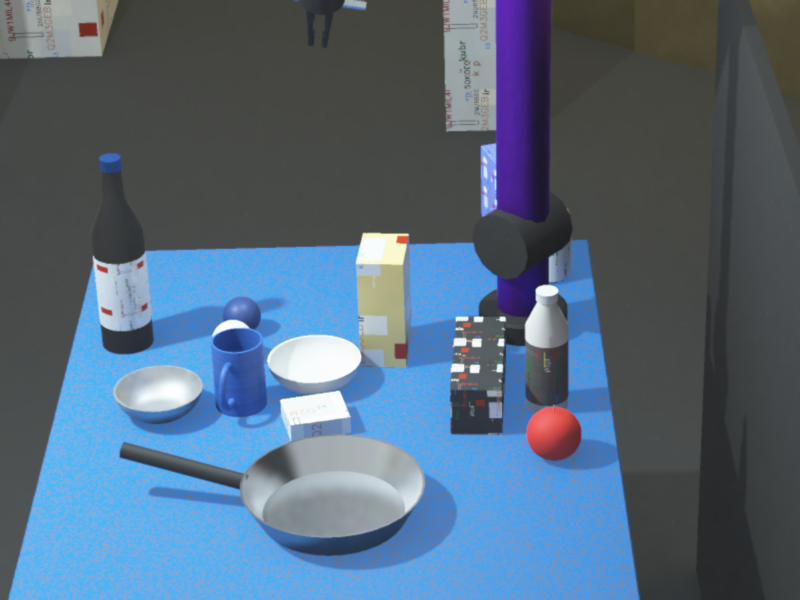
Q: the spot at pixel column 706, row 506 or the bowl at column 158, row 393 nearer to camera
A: the bowl at column 158, row 393
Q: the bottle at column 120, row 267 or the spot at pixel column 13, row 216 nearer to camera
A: the bottle at column 120, row 267
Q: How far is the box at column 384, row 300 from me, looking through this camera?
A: 328 centimetres
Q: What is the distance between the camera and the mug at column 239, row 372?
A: 319 centimetres
